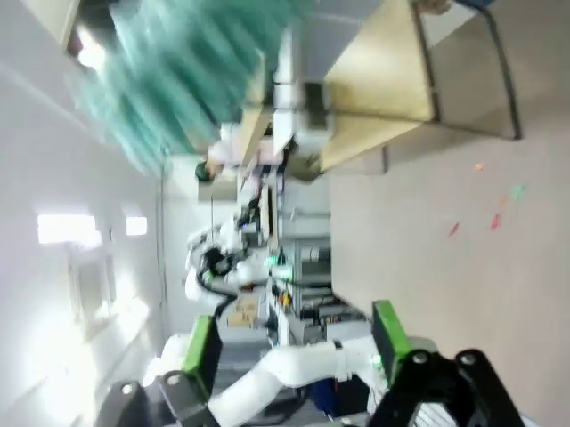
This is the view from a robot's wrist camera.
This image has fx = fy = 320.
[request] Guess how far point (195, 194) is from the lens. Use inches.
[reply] 174.4 inches.
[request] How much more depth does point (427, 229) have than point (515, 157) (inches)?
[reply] 9.3 inches.
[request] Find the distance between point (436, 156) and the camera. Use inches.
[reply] 19.6 inches.
